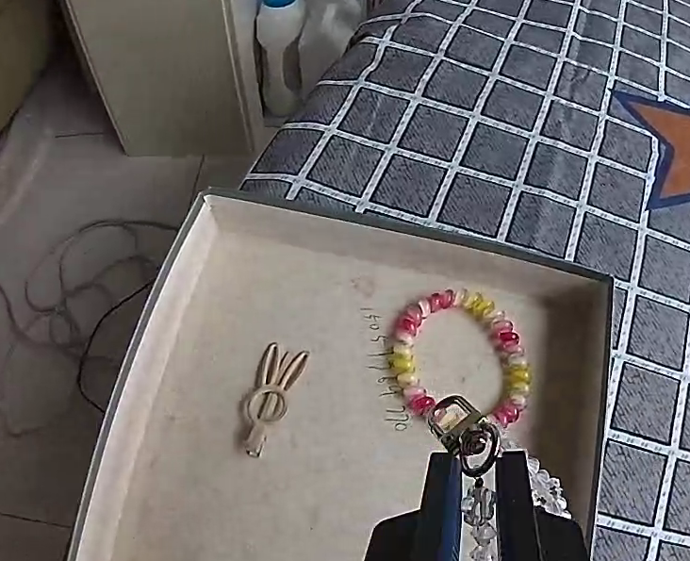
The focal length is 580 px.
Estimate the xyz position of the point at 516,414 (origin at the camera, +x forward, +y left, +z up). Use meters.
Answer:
(0.262, -0.080, -0.064)

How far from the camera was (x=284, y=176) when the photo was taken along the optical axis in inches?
13.39

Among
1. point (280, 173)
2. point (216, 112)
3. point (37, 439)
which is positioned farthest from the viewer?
point (216, 112)

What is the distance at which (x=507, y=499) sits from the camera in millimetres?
97

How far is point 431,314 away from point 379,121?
140 mm

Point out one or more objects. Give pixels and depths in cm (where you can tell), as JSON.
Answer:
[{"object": "tabletop", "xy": [521, 54], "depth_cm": 38.6}, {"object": "metal clasp", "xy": [465, 426]}, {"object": "tray", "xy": [210, 525], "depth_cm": 25.2}, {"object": "cream rabbit-ear hair clip", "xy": [271, 398], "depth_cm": 27.6}, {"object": "pink-and-yellow spiral bracelet", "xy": [460, 351]}]

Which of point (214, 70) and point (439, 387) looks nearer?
point (439, 387)

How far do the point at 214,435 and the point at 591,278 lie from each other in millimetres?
201

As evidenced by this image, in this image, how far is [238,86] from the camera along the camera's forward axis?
0.944 m

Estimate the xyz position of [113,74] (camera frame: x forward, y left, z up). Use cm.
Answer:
(92.4, 42.1, 35.6)

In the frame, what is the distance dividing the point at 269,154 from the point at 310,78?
74.8 centimetres

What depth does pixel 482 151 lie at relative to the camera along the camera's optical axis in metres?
0.349

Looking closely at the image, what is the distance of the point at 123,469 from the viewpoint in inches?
10.12

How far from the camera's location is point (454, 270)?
0.292 m

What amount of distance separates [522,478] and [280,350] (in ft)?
0.648

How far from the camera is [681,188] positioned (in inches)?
13.09

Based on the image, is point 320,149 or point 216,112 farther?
point 216,112

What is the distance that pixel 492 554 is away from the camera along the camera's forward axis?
100 mm
